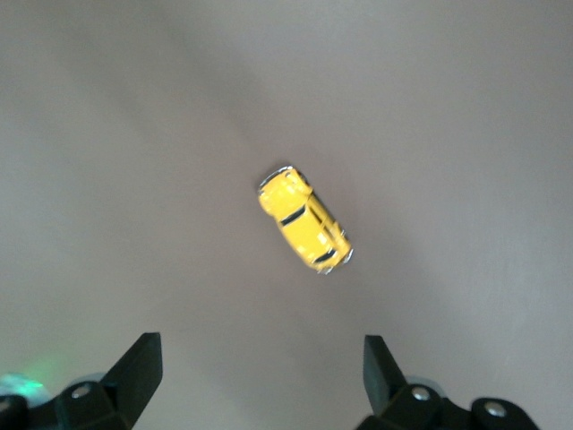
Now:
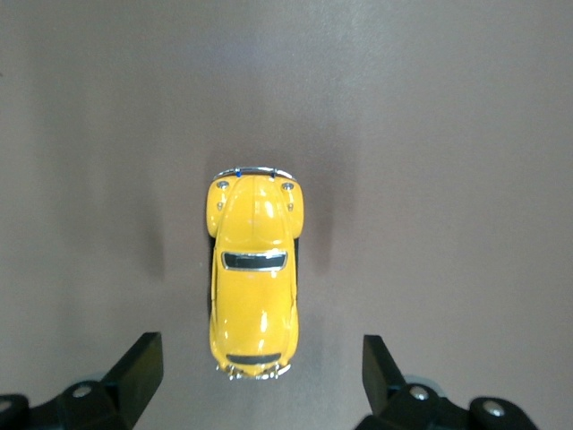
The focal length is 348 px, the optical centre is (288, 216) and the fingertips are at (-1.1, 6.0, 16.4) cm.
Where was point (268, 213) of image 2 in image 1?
[290, 192]
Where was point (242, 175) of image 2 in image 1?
[269, 182]
